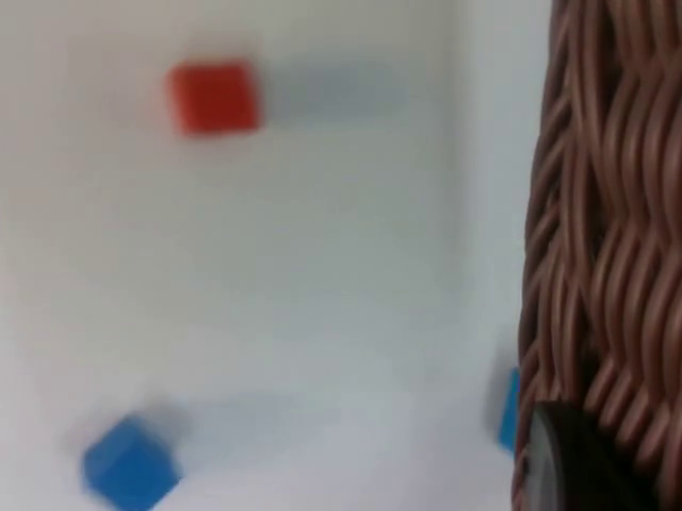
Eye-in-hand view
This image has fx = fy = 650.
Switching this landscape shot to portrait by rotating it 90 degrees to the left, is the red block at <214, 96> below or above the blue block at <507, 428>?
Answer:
Below
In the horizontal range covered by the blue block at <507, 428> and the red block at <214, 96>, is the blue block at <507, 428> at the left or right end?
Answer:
Right
